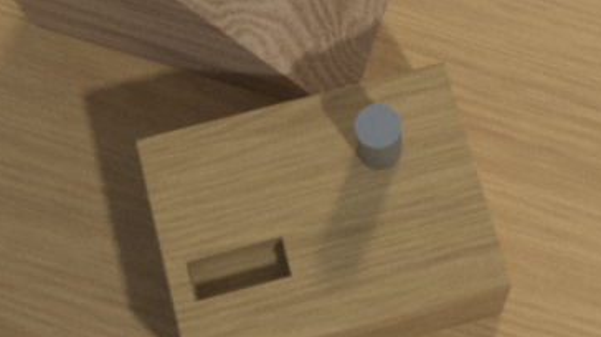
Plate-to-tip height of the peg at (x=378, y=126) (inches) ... 0.8 inches
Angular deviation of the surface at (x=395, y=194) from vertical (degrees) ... 90 deg
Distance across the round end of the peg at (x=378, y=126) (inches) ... 0.5 inches
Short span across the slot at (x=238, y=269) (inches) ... 0.5 inches
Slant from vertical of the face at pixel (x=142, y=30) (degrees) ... 0 deg
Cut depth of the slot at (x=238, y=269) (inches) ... 0.4 inches
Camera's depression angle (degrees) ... 71 deg
